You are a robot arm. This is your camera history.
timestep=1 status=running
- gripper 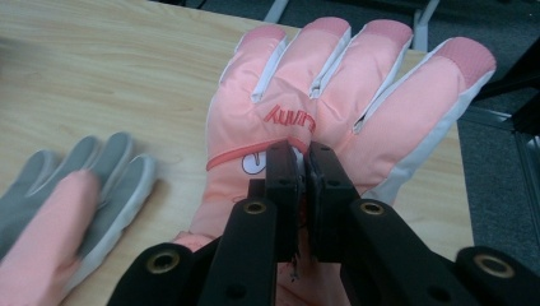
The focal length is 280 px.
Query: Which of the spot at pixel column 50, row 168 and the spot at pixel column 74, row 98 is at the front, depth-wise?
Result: spot at pixel column 50, row 168
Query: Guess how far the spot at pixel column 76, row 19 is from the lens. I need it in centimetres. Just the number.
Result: 39.0
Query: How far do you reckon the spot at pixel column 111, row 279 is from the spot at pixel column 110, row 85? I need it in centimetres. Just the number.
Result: 22.1
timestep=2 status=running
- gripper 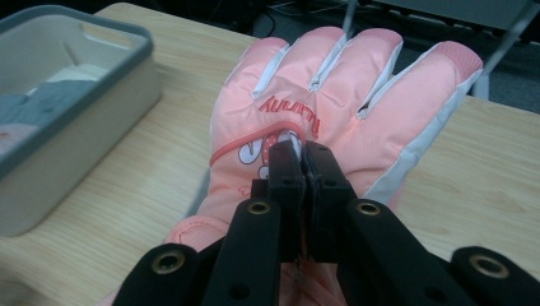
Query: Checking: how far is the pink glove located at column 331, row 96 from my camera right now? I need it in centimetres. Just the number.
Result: 14.9
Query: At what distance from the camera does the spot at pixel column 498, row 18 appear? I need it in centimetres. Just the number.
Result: 123.0
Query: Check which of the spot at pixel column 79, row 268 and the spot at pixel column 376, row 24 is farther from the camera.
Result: spot at pixel column 376, row 24
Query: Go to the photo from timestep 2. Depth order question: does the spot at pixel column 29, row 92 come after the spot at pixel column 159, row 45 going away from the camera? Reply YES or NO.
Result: NO
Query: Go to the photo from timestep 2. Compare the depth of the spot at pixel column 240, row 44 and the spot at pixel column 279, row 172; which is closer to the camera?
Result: spot at pixel column 279, row 172
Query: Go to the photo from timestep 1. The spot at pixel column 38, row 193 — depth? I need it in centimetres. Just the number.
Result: 23.0
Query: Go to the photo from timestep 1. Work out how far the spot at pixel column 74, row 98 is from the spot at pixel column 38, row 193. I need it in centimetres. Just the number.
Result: 12.8
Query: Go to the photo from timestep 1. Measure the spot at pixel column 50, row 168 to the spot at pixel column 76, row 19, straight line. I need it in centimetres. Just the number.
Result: 26.1
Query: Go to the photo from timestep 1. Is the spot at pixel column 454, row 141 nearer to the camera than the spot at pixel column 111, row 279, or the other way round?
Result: spot at pixel column 111, row 279
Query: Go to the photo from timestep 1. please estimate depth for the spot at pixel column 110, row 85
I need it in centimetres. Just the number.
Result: 32.4
